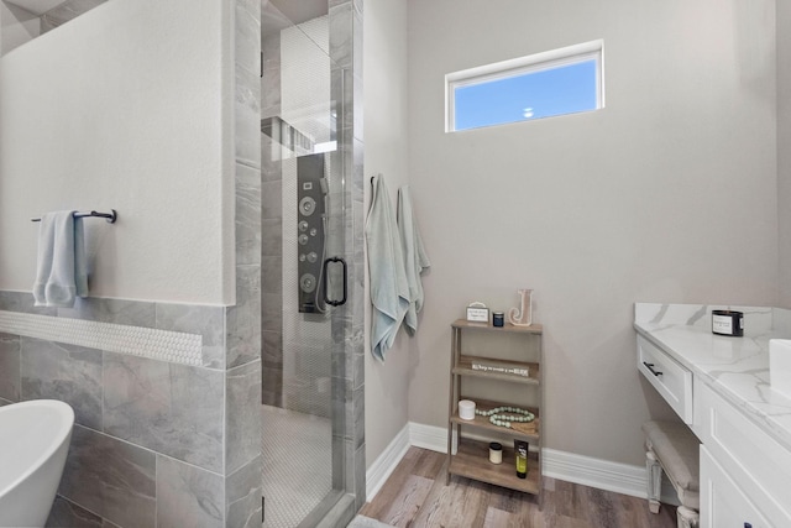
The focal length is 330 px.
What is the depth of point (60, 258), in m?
1.227
